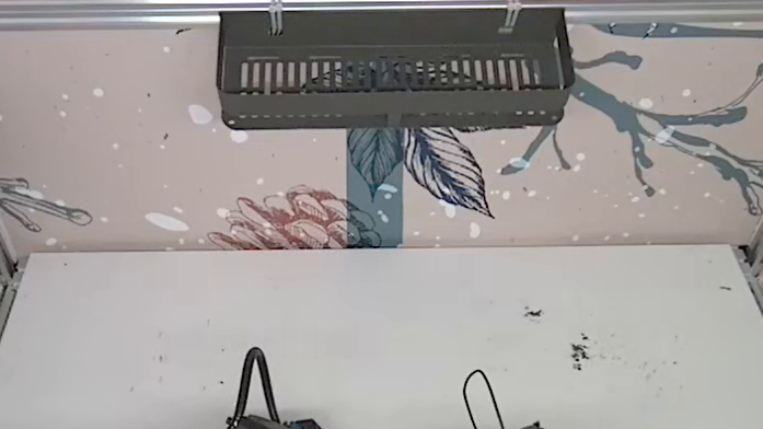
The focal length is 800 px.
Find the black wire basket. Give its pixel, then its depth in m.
(274, 70), 0.958 m
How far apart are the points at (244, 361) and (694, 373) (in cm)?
65.2
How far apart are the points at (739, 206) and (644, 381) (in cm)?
34.3
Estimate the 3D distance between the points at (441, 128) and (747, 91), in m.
0.407
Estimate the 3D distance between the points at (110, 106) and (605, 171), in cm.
71.1
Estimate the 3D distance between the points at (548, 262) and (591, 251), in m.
0.078
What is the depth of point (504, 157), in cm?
115.3
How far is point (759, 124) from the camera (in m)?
1.083
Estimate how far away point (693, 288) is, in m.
1.201
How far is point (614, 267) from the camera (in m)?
1.235
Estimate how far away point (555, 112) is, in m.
0.926
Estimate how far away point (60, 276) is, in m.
1.239
